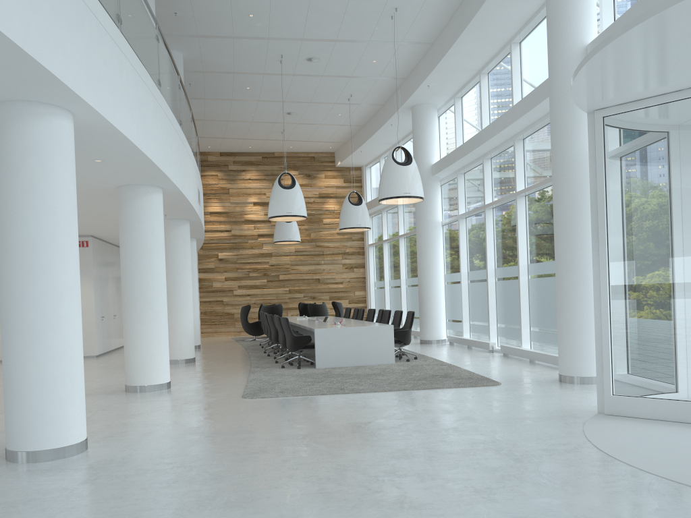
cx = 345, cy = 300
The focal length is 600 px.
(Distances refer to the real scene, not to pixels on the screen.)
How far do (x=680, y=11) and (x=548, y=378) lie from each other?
226 inches

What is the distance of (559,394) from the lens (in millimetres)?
7402

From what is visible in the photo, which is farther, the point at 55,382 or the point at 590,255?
the point at 590,255

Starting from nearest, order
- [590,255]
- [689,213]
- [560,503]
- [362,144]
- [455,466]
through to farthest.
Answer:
[560,503]
[455,466]
[689,213]
[590,255]
[362,144]

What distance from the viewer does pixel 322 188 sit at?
73.2ft

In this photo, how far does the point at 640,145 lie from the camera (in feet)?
19.2

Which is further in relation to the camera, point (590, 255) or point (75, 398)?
point (590, 255)

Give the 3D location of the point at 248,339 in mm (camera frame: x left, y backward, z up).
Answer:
(3099, -19148, -1254)

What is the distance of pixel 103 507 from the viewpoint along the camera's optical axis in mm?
3931

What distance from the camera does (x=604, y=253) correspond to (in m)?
6.09

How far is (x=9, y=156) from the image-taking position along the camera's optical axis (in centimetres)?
510

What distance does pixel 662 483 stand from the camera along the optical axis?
3.97 m

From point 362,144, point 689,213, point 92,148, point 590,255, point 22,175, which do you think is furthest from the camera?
point 362,144

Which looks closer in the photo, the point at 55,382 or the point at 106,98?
the point at 55,382

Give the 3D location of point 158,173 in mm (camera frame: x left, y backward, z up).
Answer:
(2556, -8168, 1740)

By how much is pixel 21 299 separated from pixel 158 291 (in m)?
3.94

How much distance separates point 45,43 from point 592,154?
511cm

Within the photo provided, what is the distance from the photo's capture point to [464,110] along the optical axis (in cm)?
1450

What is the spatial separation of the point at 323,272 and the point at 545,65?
13.0 m

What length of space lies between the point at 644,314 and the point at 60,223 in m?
5.55

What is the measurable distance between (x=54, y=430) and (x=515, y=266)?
9318mm

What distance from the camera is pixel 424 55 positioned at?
44.5 feet

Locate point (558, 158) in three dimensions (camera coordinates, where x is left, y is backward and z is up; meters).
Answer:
(-2.94, -8.27, 1.97)
